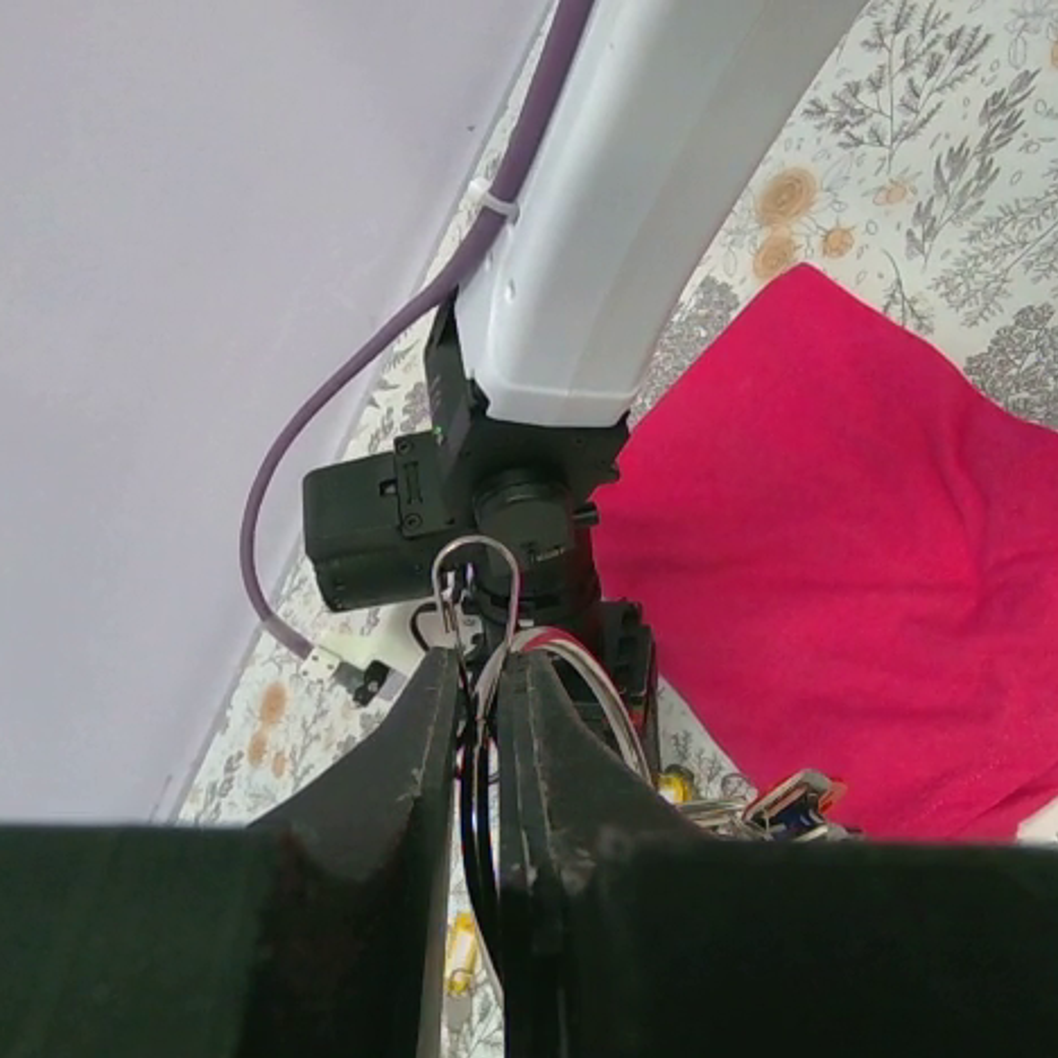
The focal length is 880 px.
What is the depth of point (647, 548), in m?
0.518
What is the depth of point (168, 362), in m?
0.709
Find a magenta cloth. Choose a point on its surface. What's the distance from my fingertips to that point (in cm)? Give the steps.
Where the fingertips would meet: at (476, 665), depth ≈ 14.9 cm
Magenta cloth: at (912, 597), depth ≈ 40.6 cm
Forward = object depth − fingertip depth = 40.6 − 14.9 = 25.7 cm
Right of the fingertips ≈ 19.6 cm
Down from the fingertips ≈ 0.1 cm
Straight-line distance = √(forward² + right² + down²) = √(25.7² + 19.6² + 0.1²) = 32.3 cm
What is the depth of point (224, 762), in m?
0.793
